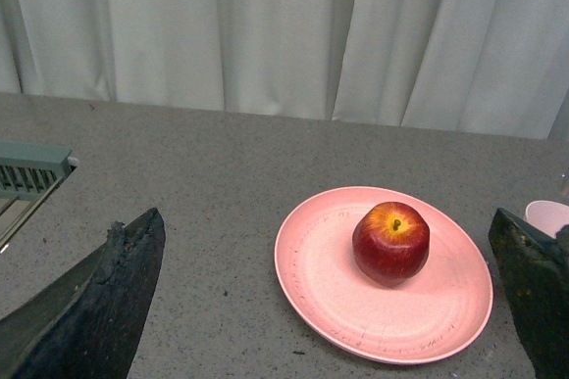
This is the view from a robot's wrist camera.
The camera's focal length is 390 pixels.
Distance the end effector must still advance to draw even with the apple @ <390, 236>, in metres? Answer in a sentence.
Depth-wise, along the approach, the apple @ <390, 236> lies in front of the fingers by 0.210 m.
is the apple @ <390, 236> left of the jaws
No.
